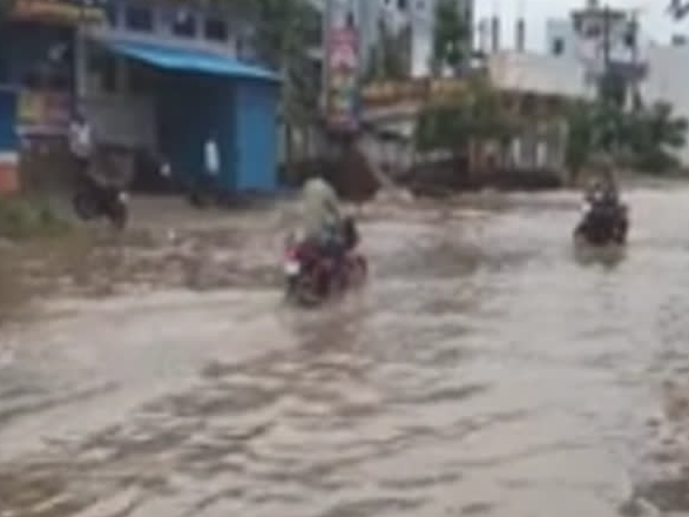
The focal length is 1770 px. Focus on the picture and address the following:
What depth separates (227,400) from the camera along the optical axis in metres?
11.2

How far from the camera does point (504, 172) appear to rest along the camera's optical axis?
51905 millimetres

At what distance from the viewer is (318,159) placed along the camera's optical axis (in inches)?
1799

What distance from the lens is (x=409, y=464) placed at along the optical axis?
29.7ft

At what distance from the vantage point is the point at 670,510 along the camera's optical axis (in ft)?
25.8

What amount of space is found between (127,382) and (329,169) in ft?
105

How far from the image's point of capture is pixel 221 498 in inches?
322

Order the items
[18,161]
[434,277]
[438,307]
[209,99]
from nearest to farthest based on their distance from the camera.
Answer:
[438,307] < [434,277] < [18,161] < [209,99]

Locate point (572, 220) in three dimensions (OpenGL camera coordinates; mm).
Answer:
(4505, 755, -34917)

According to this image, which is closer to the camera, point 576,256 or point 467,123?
point 576,256

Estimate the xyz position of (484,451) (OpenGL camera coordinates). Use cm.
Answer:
(75, -103, -946)

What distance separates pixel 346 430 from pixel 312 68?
48.3 meters

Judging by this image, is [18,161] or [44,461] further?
[18,161]

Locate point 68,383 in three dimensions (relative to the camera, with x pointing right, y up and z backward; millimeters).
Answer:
(-1835, -832, -11816)

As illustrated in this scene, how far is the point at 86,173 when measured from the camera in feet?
101

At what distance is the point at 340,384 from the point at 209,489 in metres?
3.57

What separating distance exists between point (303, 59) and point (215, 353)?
1650 inches

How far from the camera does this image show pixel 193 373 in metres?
12.3

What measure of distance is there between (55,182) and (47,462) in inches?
1018

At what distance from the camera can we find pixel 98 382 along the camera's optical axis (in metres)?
11.9

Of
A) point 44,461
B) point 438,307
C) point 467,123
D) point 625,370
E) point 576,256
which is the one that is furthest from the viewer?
point 467,123

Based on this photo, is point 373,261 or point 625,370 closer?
point 625,370

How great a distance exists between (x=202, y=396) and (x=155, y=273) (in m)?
9.35
